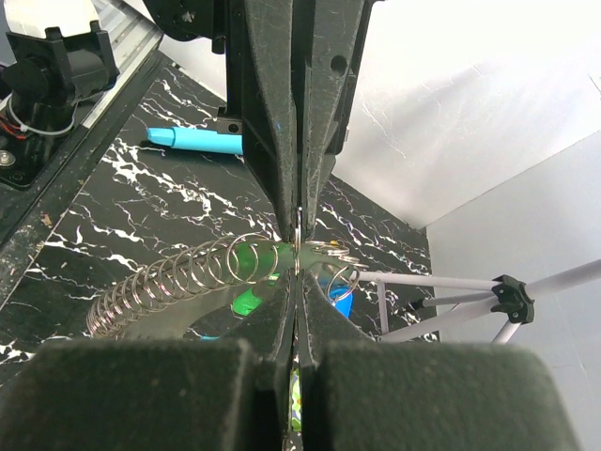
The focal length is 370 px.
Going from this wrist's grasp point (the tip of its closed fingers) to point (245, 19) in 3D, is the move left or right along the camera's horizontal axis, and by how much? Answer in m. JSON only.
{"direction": "left", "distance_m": 0.023}

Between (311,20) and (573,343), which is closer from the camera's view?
(311,20)

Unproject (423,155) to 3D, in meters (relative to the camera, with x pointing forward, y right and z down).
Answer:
(0.796, 0.267, -0.160)

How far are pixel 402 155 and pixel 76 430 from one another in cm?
82.9

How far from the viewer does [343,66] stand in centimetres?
16.7

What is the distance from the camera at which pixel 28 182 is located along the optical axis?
1.345ft

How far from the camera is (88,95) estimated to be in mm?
392

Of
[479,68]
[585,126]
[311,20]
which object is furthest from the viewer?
[585,126]

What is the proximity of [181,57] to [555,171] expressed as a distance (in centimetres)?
76.8

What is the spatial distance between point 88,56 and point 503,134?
722 mm

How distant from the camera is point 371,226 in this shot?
31.42 inches

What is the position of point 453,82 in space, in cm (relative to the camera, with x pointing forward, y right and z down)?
(66.2, 27.6, -26.6)

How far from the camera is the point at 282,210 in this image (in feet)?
0.547

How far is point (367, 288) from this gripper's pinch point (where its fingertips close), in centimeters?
57.2

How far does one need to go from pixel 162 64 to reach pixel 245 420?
0.711m

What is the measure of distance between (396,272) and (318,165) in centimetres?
65.7

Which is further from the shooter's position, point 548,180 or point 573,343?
point 548,180

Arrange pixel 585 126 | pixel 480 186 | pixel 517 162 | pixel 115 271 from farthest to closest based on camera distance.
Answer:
pixel 480 186 → pixel 517 162 → pixel 585 126 → pixel 115 271

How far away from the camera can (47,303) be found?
1.215 feet

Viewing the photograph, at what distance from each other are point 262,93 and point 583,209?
0.735 meters

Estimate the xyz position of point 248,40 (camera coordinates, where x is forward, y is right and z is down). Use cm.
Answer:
(16.3, -2.3, -8.4)

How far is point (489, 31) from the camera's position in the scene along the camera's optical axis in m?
0.592

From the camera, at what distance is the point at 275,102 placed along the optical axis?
16.3 centimetres

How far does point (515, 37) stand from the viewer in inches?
23.38

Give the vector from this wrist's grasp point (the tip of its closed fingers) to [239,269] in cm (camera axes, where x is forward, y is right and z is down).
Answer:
(1.6, -2.6, -0.2)

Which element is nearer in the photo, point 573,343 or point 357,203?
point 573,343

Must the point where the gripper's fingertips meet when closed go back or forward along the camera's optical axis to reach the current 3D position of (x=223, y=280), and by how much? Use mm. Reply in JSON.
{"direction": "forward", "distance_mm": 18}
